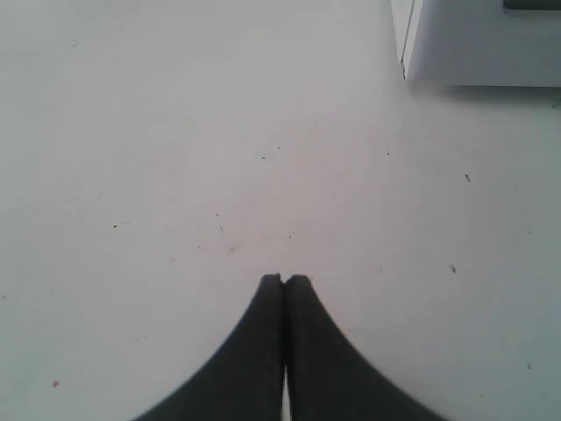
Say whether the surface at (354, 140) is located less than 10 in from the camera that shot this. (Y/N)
N
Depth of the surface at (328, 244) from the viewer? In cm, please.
It's about 26.7 cm away.
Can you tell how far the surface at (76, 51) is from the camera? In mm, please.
About 436 mm.
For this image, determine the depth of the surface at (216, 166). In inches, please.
It's about 12.5 in away.
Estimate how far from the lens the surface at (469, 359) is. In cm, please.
Roughly 21.7 cm.
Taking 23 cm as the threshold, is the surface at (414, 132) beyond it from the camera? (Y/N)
Y
